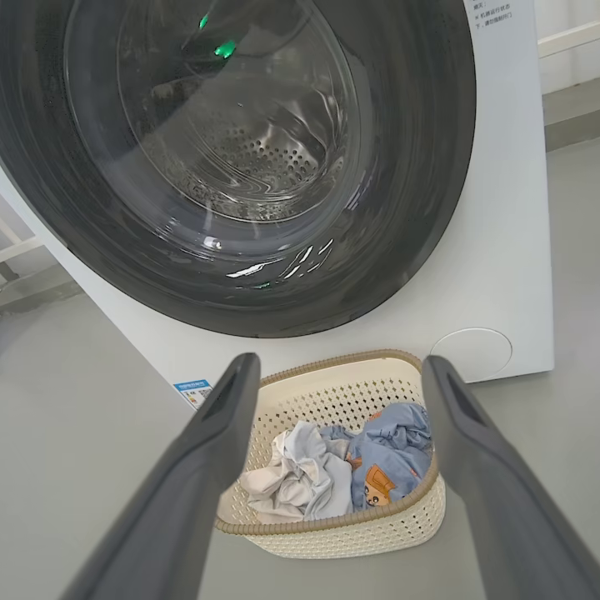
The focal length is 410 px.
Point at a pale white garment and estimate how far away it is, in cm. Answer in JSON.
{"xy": [297, 488], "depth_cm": 50.6}
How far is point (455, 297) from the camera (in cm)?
49.0
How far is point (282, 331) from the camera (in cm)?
49.9
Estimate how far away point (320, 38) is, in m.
0.340
